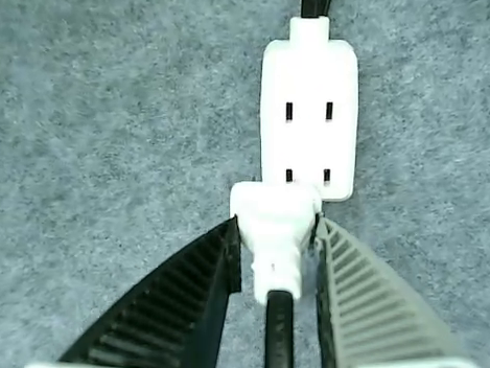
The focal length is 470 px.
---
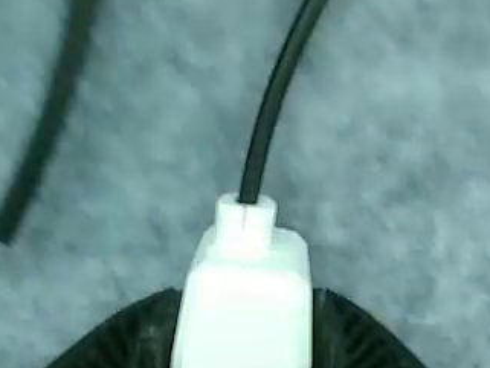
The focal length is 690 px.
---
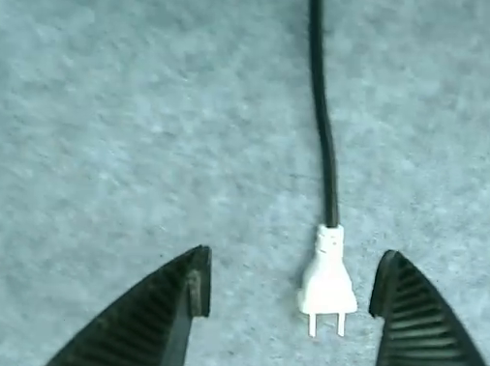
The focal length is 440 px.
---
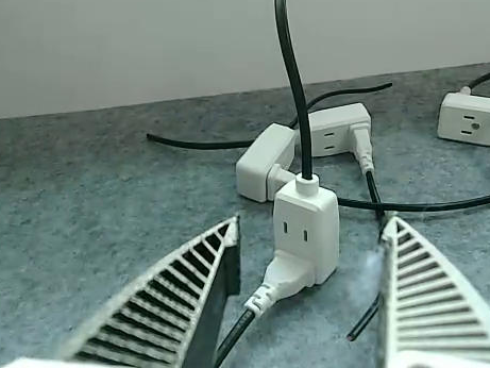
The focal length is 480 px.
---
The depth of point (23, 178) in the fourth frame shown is 35.2cm.
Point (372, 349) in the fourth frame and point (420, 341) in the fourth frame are 14.2cm apart.
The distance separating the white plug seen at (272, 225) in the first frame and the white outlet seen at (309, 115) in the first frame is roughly 3.7cm.
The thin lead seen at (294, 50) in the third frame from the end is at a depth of 10.7cm.
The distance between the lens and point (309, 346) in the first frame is 20.2cm.
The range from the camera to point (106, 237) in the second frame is 12.6cm.
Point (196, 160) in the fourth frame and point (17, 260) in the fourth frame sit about 12.8cm from each other.
